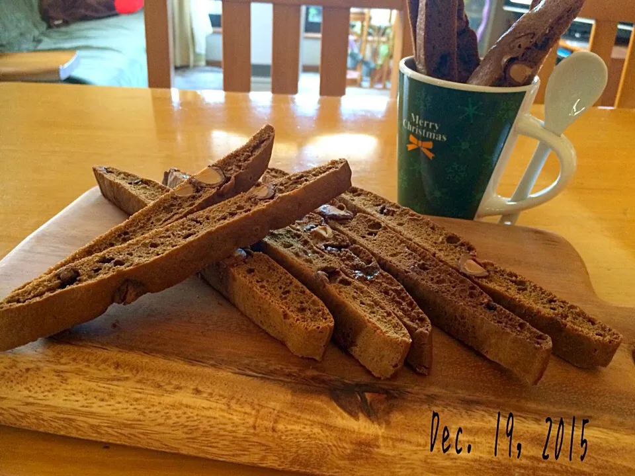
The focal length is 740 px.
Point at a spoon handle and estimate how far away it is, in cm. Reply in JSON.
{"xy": [527, 181], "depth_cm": 49.8}
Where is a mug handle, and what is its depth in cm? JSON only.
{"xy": [545, 193], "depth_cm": 48.3}
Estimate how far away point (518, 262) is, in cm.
47.1
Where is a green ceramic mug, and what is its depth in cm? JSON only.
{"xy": [465, 145], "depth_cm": 47.1}
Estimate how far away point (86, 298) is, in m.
0.387
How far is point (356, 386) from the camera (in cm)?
37.8
